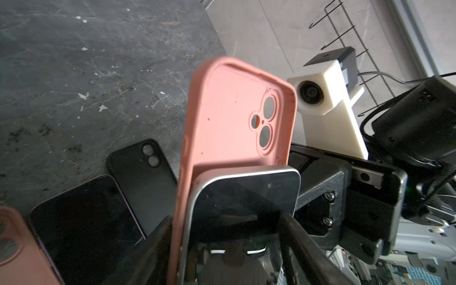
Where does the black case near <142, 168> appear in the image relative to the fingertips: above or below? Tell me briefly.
In the image, the black case near <142, 168> is above the fingertips.

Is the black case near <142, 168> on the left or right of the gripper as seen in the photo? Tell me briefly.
left

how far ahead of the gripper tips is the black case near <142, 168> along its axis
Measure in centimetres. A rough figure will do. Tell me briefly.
13 centimeters from the fingertips.

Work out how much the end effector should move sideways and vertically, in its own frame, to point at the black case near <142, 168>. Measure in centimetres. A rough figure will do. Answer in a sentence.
It's 13 centimeters left and 6 centimeters down in the gripper's frame.

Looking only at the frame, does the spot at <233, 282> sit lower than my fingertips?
Yes.

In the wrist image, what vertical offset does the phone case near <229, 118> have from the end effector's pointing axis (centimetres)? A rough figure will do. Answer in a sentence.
Go 6 centimeters up.

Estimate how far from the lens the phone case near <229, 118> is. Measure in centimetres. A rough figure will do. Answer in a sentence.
Its depth is about 8 centimeters.

